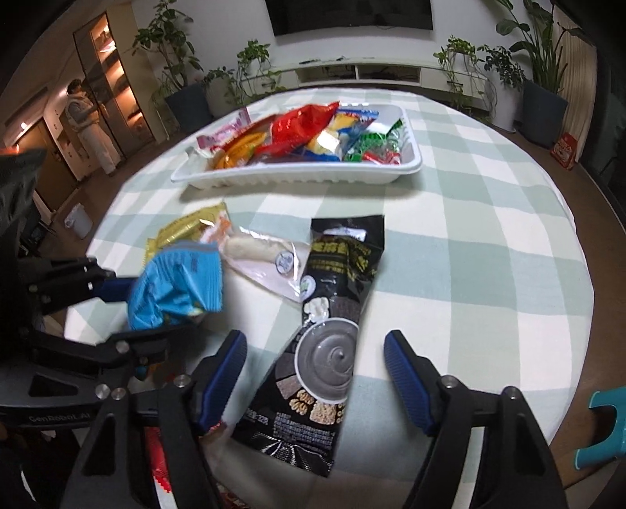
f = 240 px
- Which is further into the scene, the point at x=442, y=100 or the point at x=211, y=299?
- The point at x=442, y=100
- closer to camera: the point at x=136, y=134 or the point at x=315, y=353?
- The point at x=315, y=353
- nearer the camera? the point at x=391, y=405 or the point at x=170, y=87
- The point at x=391, y=405
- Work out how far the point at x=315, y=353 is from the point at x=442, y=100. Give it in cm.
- 220.0 cm
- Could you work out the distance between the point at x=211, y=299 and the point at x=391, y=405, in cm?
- 10.6 cm
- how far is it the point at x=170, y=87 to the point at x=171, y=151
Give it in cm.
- 234.9 cm
